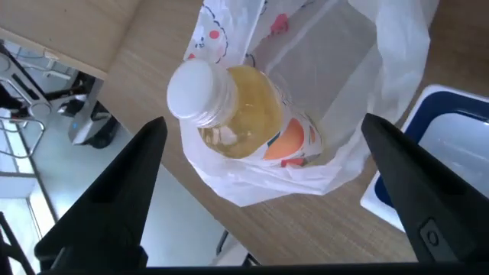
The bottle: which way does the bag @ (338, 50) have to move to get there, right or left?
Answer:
left
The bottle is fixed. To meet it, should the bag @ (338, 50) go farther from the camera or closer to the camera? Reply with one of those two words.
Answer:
closer
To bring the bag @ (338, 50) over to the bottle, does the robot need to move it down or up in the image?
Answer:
down
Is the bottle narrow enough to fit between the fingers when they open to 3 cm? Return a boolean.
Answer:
false
